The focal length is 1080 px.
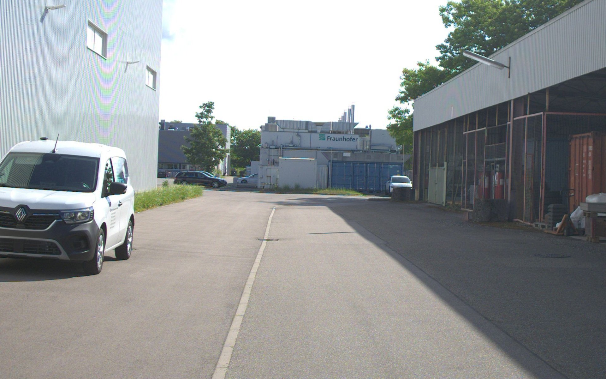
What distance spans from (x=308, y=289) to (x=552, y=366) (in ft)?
19.0

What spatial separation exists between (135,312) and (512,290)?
5230mm

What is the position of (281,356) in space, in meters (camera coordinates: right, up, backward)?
(-0.17, -1.41, -9.04)

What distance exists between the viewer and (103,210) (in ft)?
47.2

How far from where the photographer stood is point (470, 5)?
70.1m

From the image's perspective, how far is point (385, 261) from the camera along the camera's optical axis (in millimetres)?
18353

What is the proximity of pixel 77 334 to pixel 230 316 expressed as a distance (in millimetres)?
2186

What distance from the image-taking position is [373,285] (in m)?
14.5

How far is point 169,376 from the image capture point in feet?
26.4

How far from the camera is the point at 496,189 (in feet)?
135

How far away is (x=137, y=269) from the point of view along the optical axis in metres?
15.9

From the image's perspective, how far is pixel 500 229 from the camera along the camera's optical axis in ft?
96.9

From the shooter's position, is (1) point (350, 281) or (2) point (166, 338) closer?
(2) point (166, 338)

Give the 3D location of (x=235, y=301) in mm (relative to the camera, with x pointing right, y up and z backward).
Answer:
(-768, -1351, -12718)

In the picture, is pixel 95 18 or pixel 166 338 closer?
pixel 166 338

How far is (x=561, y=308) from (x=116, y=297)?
5078 millimetres

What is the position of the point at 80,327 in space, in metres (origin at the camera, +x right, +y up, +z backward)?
(-2.08, -1.32, -10.20)

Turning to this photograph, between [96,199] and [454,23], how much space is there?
59767mm

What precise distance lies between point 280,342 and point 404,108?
204ft

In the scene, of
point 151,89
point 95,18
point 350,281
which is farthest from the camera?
point 151,89

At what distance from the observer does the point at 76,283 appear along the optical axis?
13527 mm

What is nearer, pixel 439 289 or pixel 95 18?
pixel 439 289

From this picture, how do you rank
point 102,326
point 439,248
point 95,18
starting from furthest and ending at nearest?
point 95,18, point 439,248, point 102,326
